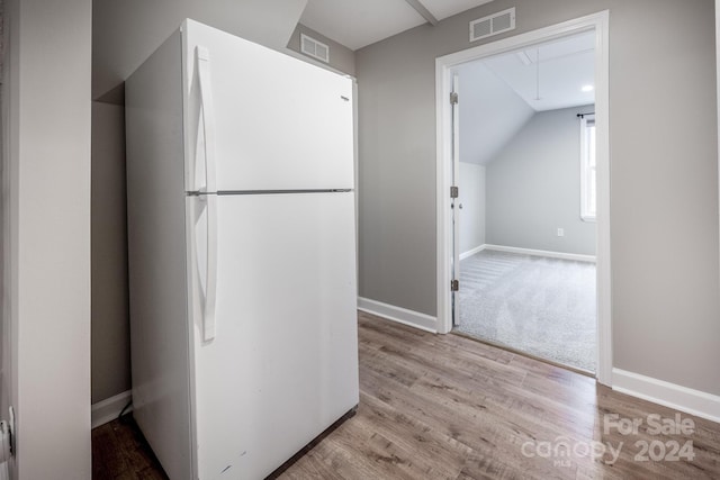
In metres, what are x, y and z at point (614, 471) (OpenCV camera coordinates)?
(1.04, 0.94, 1.39)

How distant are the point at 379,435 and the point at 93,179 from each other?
1.80 meters

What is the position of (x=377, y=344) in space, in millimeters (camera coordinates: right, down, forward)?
(133, 798, 2613)

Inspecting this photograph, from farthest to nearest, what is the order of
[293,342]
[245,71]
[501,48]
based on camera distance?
[501,48]
[293,342]
[245,71]

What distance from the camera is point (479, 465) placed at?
1.43m

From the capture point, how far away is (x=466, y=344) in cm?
259

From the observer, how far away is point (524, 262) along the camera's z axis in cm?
546

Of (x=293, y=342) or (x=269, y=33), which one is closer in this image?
(x=293, y=342)

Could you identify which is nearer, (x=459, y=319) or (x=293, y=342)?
(x=293, y=342)

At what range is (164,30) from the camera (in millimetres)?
1596

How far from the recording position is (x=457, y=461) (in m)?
1.46

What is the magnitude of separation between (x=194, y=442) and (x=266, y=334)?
1.31ft

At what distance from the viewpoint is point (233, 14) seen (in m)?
1.73

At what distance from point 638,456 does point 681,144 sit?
4.92 feet

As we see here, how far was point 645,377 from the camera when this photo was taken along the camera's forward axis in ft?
6.21

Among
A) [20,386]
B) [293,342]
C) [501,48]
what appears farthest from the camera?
[501,48]

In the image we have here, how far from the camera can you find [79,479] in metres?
0.98

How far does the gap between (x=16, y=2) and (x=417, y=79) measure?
2402mm

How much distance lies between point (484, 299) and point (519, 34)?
8.02ft

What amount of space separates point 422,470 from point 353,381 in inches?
19.6

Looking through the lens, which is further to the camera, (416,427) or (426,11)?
(426,11)

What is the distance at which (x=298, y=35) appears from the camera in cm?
262

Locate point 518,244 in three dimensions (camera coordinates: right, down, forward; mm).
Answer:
(2881, 82, 6242)
